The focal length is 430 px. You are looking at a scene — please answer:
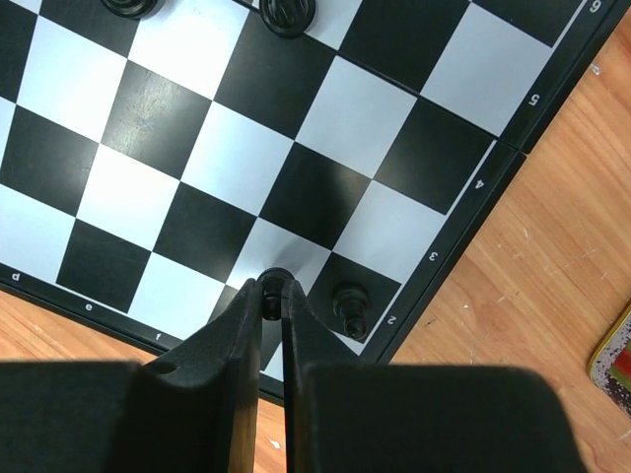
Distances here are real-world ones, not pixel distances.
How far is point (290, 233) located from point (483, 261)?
86 millimetres

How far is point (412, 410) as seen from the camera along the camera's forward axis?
0.106ft

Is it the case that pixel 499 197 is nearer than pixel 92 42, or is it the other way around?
pixel 92 42

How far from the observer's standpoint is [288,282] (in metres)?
0.141

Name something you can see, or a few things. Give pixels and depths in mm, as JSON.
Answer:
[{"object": "board", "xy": [350, 114], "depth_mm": 148}]

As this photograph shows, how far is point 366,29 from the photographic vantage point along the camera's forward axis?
0.139 m

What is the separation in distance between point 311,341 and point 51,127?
125mm

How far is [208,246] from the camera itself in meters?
0.163

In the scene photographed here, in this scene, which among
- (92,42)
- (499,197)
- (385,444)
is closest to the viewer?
(385,444)

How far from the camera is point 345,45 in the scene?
0.461ft

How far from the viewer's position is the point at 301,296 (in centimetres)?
12.5

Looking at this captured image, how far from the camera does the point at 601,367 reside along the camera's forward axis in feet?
0.643

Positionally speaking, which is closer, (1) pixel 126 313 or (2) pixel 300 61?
(2) pixel 300 61

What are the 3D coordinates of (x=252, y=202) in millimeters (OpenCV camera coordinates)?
(-24, -13, 158)

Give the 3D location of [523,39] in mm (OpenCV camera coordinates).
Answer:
(68, -65, 142)

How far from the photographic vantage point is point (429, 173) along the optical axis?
0.156 m

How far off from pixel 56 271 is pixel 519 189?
190 mm
